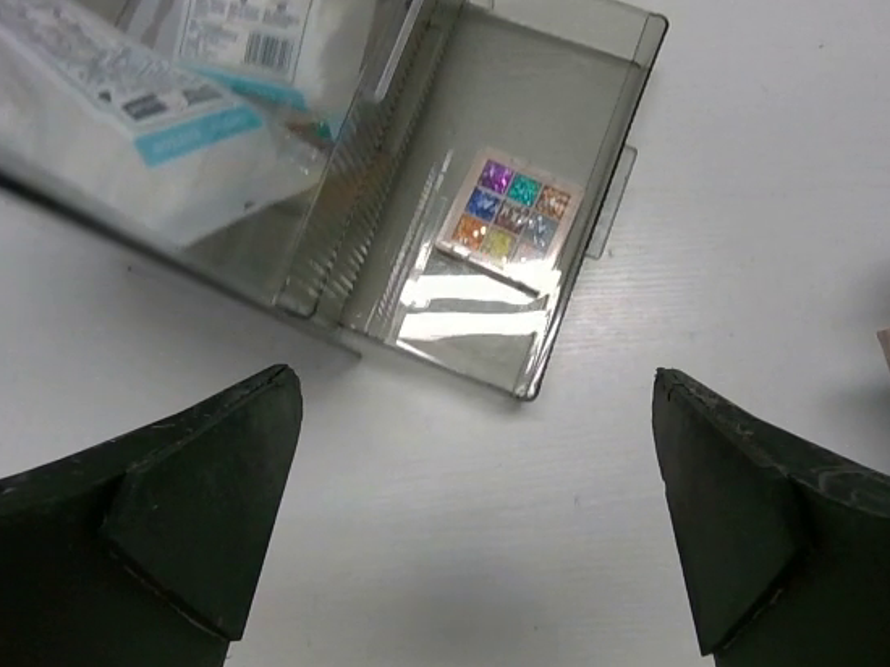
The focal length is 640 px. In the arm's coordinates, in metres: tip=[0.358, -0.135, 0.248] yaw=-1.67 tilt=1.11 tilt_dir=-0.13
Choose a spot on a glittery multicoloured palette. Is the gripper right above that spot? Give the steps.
Glittery multicoloured palette: pixel (510, 222)
Going straight down, the gripper lands at: (468, 425)
Offset right in the picture ≈ 0.025 m
Offset up in the picture ≈ 0.125 m
Picture right, in the arm's axes = (cos(yaw), sin(yaw)) = (cos(-1.67), sin(-1.67)) = (-0.099, -0.995)
Picture up, in the arm's axes = (-sin(yaw), cos(yaw)) = (0.995, -0.099)
Move = offset right × picture right + offset up × picture up = 0.025 × (-0.099, -0.995) + 0.125 × (0.995, -0.099) = (0.122, -0.037) m
Target = tip + move = (0.358, -0.135) + (0.122, -0.037) = (0.480, -0.172) m
Length of the move = √(0.122² + (-0.037)²) = 0.127 m
Lined up (within 0.02 m)? 0.127 ≥ 0.02, so no
